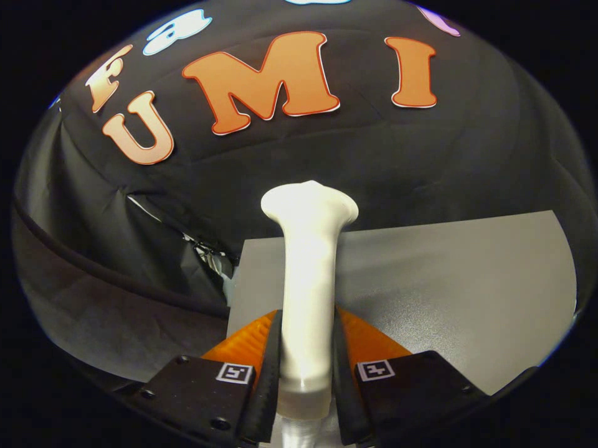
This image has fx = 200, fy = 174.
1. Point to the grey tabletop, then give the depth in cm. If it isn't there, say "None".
<450, 292>, 15.1 cm
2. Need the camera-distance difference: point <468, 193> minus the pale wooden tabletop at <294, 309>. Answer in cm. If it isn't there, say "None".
None
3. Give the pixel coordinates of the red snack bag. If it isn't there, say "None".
None
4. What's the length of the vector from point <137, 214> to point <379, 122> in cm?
approx. 115.9 cm
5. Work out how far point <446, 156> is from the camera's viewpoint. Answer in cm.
approx. 60.8 cm
